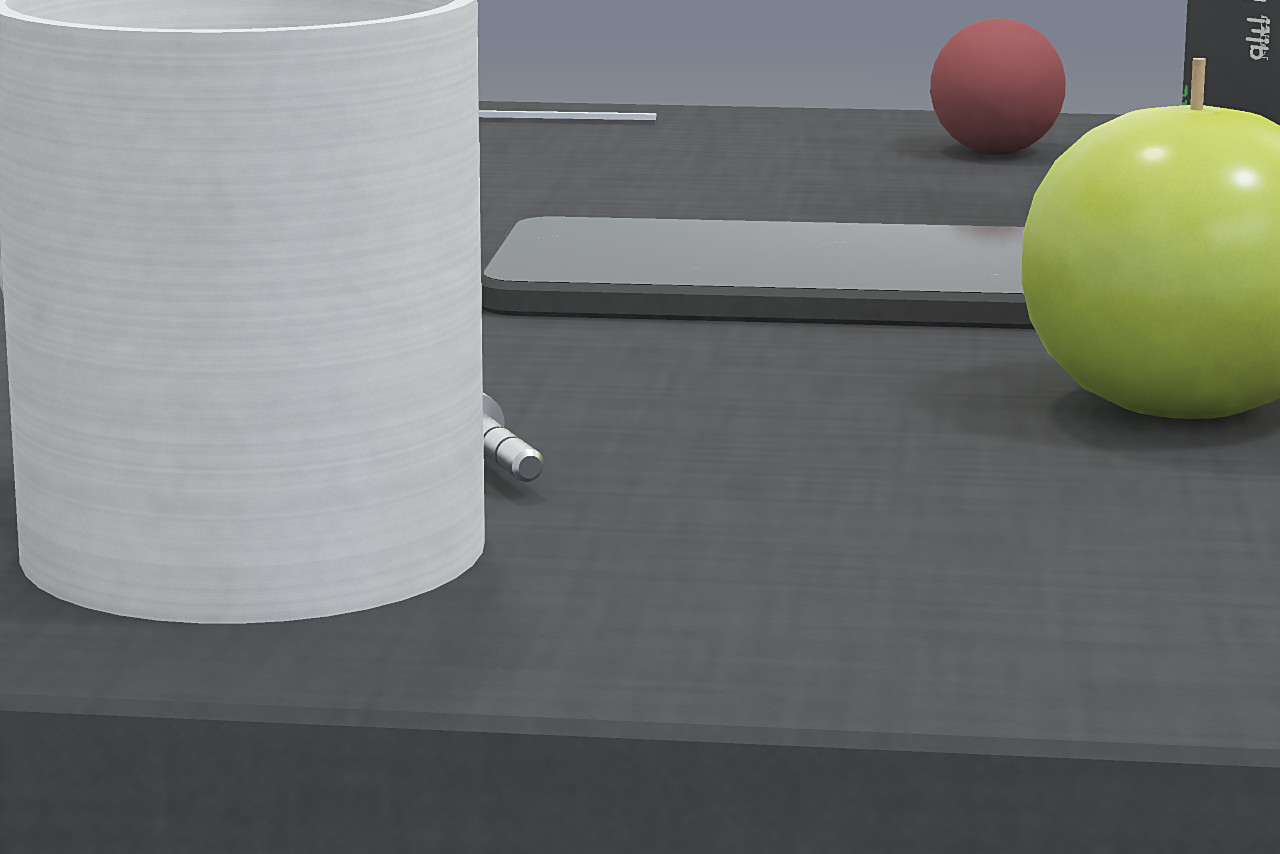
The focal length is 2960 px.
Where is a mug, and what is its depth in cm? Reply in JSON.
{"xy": [242, 302], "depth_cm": 47.0}
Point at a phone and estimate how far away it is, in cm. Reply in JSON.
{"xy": [759, 272], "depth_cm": 69.3}
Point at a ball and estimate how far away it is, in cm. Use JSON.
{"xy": [998, 86], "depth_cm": 85.5}
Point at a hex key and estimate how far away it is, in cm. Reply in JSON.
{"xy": [568, 117], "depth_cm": 92.6}
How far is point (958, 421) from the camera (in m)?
0.601
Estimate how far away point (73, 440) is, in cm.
48.5
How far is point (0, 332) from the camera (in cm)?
67.1
